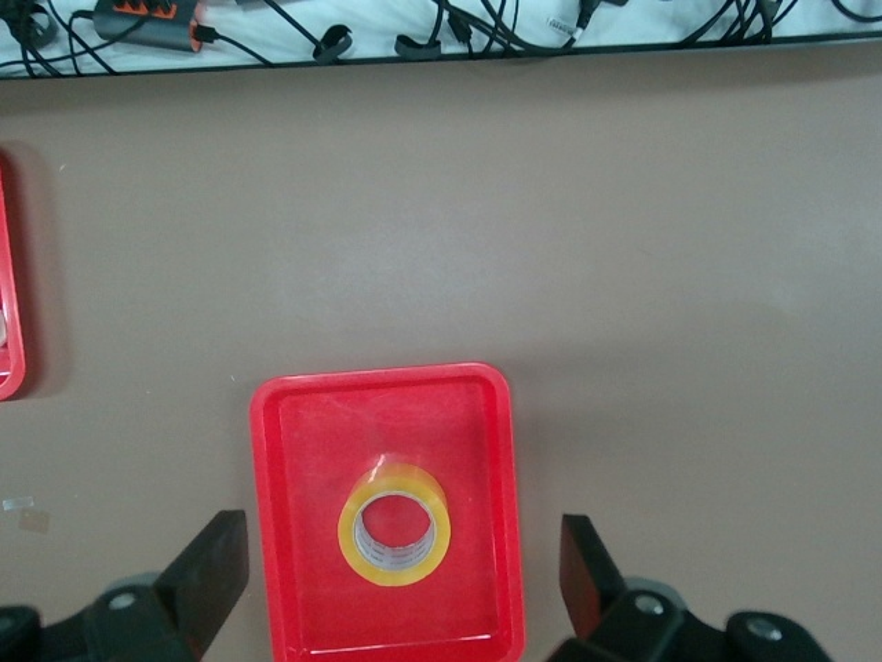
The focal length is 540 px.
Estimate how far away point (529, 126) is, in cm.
56.1
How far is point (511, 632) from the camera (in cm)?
57.1
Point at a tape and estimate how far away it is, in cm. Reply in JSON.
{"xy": [387, 566], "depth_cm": 53.4}
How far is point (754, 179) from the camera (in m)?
0.57
